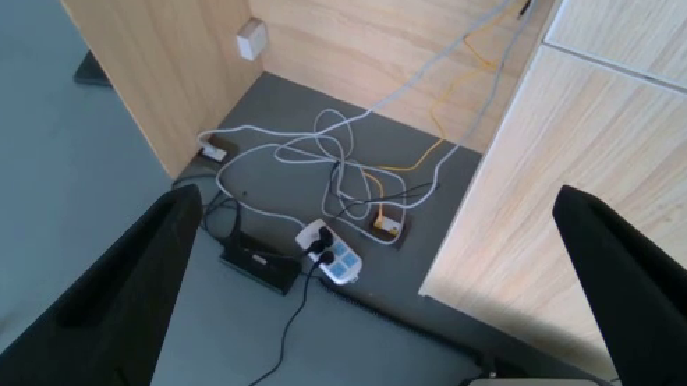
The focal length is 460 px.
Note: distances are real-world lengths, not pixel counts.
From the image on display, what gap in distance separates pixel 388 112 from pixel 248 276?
567 mm

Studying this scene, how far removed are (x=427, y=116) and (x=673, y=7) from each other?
848mm

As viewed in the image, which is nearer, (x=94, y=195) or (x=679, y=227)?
(x=679, y=227)

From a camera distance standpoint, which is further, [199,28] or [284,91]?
[284,91]

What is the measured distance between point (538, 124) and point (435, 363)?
2.147ft

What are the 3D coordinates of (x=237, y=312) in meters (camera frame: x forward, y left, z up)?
(1.043, 0.237, -0.270)

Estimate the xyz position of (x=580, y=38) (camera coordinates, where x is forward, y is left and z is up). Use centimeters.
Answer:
(41.8, -21.0, 13.7)

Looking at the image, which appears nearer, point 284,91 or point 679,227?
point 679,227

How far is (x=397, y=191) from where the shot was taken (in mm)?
1178

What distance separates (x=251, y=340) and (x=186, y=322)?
0.155 m

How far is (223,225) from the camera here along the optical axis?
113.9 centimetres

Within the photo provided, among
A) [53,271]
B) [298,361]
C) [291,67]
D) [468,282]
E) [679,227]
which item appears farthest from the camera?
[291,67]

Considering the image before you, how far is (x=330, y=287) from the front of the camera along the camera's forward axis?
1070mm

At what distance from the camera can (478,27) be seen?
0.957 metres

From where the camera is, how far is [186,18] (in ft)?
3.389

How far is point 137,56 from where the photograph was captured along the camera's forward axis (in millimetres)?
961

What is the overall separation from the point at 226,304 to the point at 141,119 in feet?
1.476

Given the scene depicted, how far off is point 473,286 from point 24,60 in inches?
56.60

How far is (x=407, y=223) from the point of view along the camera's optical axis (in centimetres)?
114.2

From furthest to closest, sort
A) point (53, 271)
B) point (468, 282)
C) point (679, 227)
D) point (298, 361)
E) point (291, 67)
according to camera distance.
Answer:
point (291, 67), point (53, 271), point (298, 361), point (468, 282), point (679, 227)

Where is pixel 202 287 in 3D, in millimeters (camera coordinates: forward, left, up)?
(1072, 323, -219)

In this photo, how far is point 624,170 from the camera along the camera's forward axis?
507 mm

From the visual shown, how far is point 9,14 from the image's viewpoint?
4.988ft
